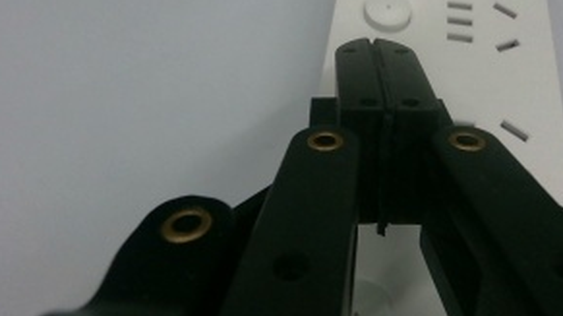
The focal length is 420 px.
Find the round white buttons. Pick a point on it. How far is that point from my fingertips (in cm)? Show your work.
Where the fingertips would meet: pixel (361, 78), depth ≈ 10.8 cm
Round white buttons: pixel (387, 12), depth ≈ 13.1 cm
Forward = object depth - fingertip depth = 13.1 - 10.8 = 2.3 cm
Right of the fingertips ≈ 0.9 cm
Down from the fingertips ≈ -2.2 cm
Straight-line distance = √(forward² + right² + down²) = √(2.3² + 0.9² + (-2.2)²) = 3.3 cm
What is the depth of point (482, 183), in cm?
6.6
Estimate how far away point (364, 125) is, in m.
0.082
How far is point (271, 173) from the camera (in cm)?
13.8
